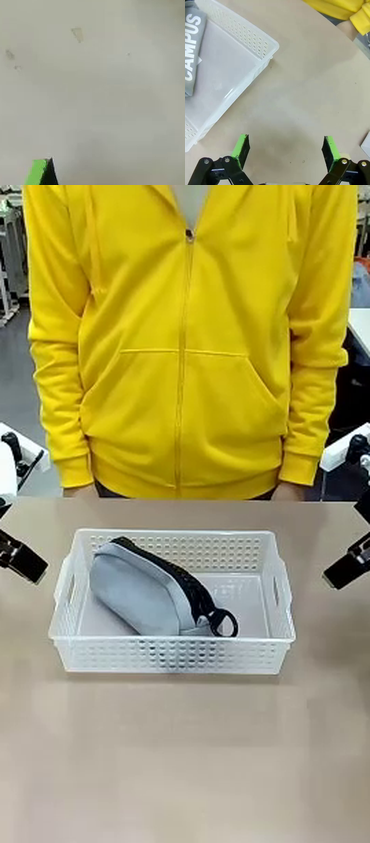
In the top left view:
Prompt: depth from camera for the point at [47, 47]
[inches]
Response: That's 10.5 inches.

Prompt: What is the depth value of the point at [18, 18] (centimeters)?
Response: 27.5 centimeters or so.

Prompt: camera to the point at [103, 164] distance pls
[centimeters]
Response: 25.1 centimeters, roughly.

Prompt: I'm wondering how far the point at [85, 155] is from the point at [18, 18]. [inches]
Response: It comes to 4.9 inches.

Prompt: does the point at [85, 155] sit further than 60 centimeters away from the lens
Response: No.

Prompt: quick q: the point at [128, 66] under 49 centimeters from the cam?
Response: Yes.

